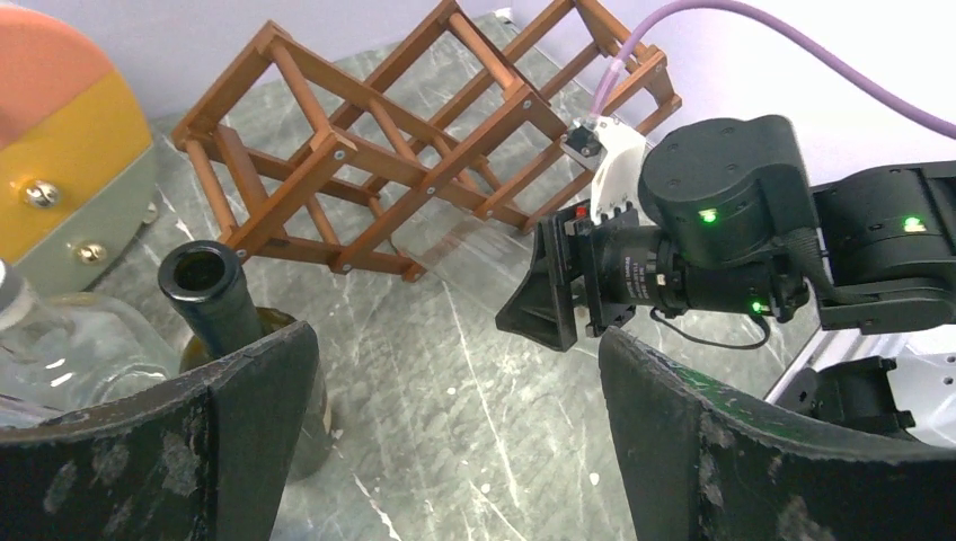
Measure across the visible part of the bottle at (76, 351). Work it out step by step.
Physical span ≈ 7.3 cm
Edge pixels: (57, 409), (95, 295)
Apparent span = √((95 − 57)² + (409 − 295)²) = 120 px
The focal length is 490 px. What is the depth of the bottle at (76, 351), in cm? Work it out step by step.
Distance from the camera = focal length × physical span / apparent span = 490 × 7.3 / 120 = 29.8 cm
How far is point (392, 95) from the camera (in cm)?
68.6
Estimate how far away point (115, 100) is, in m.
0.396
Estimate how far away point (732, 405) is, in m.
0.085
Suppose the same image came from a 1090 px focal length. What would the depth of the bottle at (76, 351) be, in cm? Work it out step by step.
Distance from the camera = focal length × physical span / apparent span = 1090 × 7.3 / 120 = 66.3 cm
